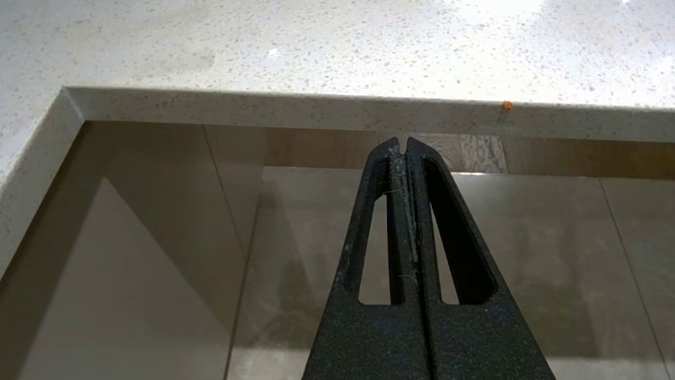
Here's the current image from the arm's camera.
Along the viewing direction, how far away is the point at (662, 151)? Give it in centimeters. 149 cm.
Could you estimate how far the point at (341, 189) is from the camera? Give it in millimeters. 1408 mm.
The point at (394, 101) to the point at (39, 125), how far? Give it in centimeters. 26 cm.
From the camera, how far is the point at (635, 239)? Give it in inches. 51 in.
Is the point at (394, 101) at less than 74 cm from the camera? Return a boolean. True
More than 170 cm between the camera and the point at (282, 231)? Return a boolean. False
